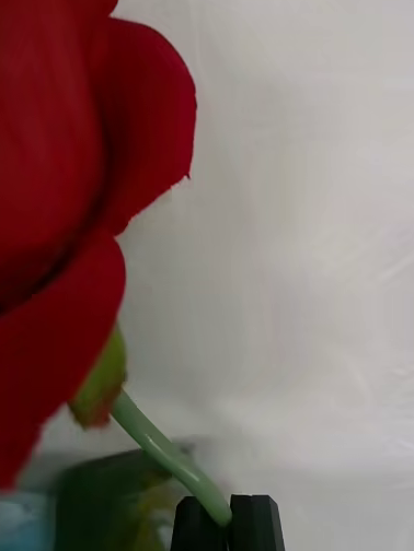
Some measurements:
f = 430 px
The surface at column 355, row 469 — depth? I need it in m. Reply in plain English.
From where the picture was taken, the surface at column 355, row 469 is about 0.112 meters away.
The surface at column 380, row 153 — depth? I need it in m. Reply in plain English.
From where the picture was taken, the surface at column 380, row 153 is about 0.100 meters away.
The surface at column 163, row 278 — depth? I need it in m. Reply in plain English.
From where the picture was taken, the surface at column 163, row 278 is about 0.104 meters away.
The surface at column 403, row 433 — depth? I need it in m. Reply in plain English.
From where the picture was taken, the surface at column 403, row 433 is about 0.111 meters away.
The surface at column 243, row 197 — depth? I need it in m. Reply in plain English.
From where the picture was taken, the surface at column 243, row 197 is about 0.101 meters away.
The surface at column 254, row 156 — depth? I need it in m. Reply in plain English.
From where the picture was taken, the surface at column 254, row 156 is about 0.099 meters away.
